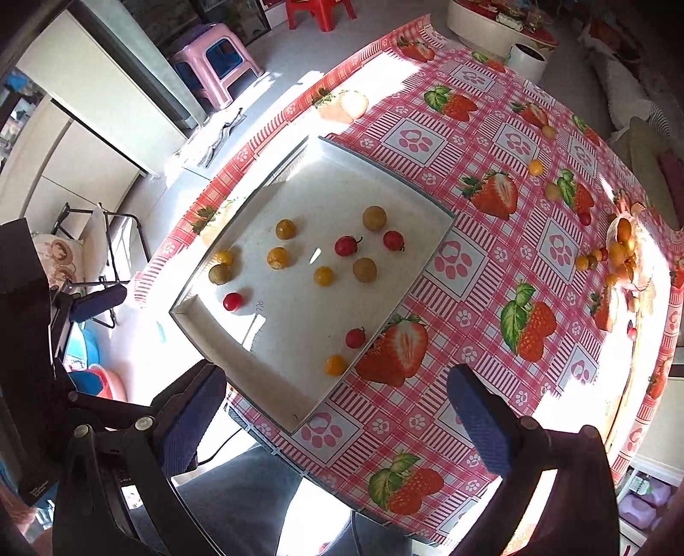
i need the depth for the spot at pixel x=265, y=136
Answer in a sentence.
From the lens, the spot at pixel x=265, y=136 is about 296mm away.
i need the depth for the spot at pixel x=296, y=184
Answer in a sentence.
From the lens, the spot at pixel x=296, y=184 is about 319mm away.
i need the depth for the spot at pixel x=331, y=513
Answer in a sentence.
From the lens, the spot at pixel x=331, y=513 is about 710mm away.
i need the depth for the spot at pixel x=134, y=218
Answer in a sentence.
From the lens, the spot at pixel x=134, y=218 is about 1064mm away.
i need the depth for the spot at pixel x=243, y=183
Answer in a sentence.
From the lens, the spot at pixel x=243, y=183 is about 313mm away.
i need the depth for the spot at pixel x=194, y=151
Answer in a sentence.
From the lens, the spot at pixel x=194, y=151 is about 1080mm away.
